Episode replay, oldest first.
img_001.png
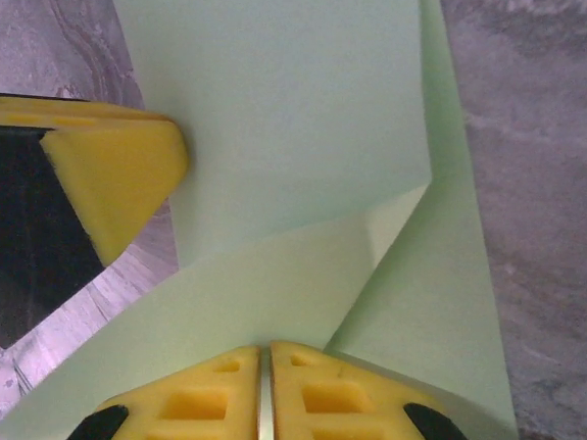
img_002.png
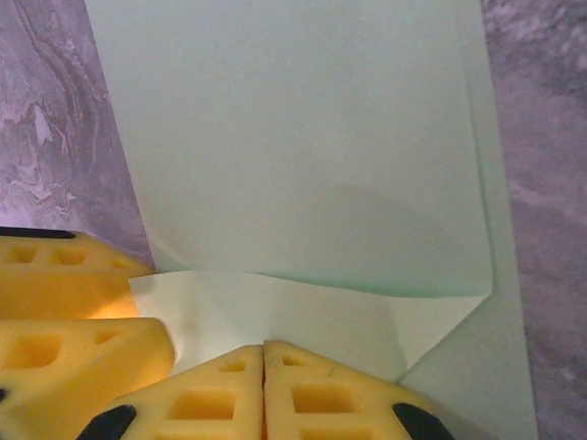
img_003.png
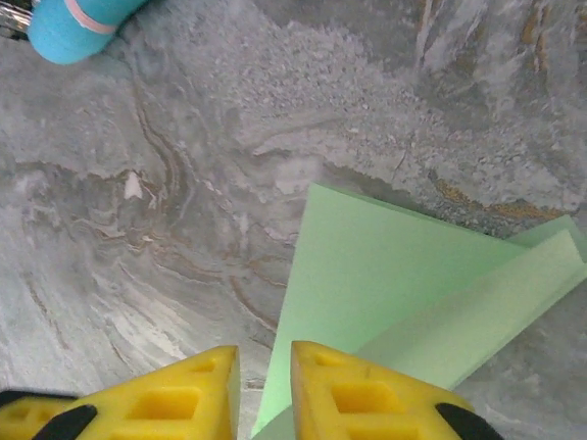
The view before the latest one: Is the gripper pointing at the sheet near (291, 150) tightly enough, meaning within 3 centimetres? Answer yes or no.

No.

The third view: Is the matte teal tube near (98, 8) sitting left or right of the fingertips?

Left.

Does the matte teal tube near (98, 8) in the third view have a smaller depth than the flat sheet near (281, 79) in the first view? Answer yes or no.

No.

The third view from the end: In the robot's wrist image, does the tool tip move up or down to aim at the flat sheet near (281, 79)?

Up.

